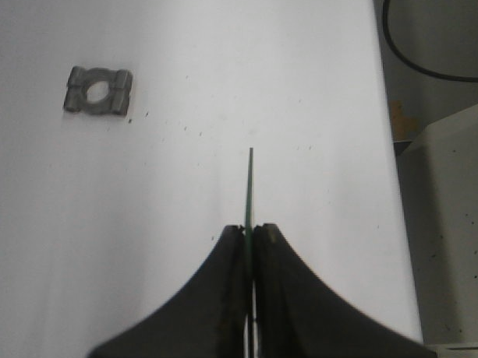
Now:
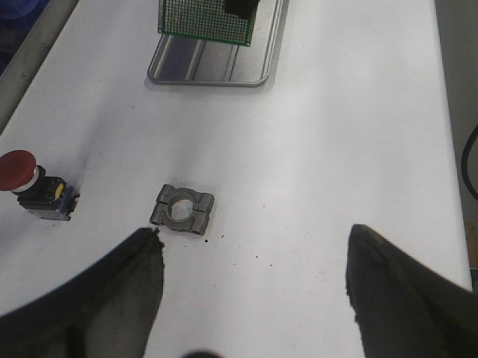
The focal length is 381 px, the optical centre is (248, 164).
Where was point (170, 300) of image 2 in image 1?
[100, 182]
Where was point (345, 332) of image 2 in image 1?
[277, 182]
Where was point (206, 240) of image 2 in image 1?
[129, 121]
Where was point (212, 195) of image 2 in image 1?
[129, 72]
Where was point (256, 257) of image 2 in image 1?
[185, 129]
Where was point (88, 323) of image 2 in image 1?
on the gripper
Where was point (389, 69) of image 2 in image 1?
out of view
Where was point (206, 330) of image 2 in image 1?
[142, 203]
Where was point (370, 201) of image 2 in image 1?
[295, 59]
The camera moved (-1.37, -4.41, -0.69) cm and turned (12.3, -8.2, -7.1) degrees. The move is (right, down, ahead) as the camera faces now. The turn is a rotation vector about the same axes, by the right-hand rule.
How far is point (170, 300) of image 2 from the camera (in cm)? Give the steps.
Same point in image 1: (100, 182)
Lens distortion: small
Corrected for the turn = (100, 182) rotated by (-12.3, 8.2, 7.1) degrees = (151, 248)
Parallax in y = 248 - 300 = -52 px
Pixels from centre = 248 - 164 = 84 px
Depth = (focal length * move down - pixels from centre * move ahead) / parallax = (381 * (-4.41) - 84 * (-0.69)) / (-52) = (-1680.21 - (-57.96)) / (-52) = -1622.25 / (-52) = 31.2 cm
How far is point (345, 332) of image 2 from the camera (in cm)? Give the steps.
Same point in image 1: (277, 182)
Lens distortion: small
Corrected for the turn = (277, 182) rotated by (-12.3, 8.2, 7.1) degrees = (327, 275)
Parallax in y = 275 - 332 = -57 px
Pixels from centre = 275 - 164 = 111 px
Depth = (focal length * move down - pixels from centre * move ahead) / parallax = (381 * (-4.41) - 111 * (-0.69)) / (-57) = (-1680.21 - (-76.59)) / (-57) = -1603.62 / (-57) = 28.1 cm
